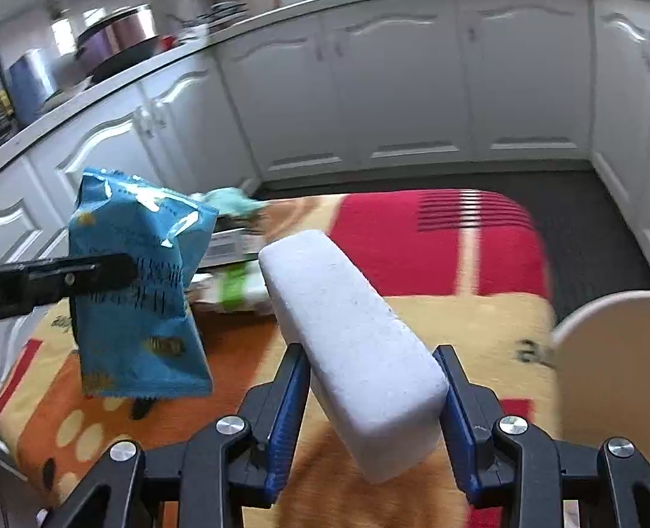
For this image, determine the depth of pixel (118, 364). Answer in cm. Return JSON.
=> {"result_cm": 16.4}
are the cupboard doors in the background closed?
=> yes, the cupboard doors in view are closed.
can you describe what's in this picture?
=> a black gripper holds a white block above a colorful patterned cloth in a kitchen, with a blue snack-style packet and a few other items nearby and grey-white cabinets behind.
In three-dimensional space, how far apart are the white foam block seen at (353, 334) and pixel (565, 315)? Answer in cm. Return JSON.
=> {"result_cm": 86.2}
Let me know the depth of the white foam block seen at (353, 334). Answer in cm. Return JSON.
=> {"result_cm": 10.2}
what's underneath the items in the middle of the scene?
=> a colorful patterned cloth
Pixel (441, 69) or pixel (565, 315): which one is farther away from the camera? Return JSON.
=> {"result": "pixel (441, 69)"}
